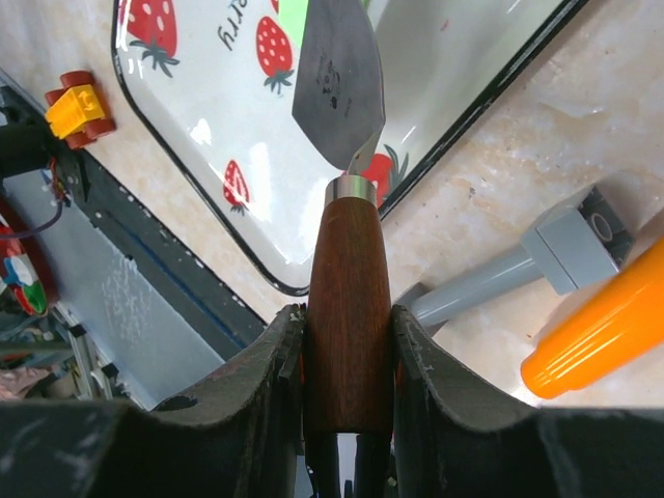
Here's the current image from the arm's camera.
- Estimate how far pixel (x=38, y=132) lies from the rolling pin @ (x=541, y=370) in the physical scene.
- This photo doesn't show any rolling pin.
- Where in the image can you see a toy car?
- (x=77, y=103)
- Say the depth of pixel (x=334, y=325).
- roughly 12.2cm
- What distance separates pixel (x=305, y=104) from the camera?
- roughly 21.0cm
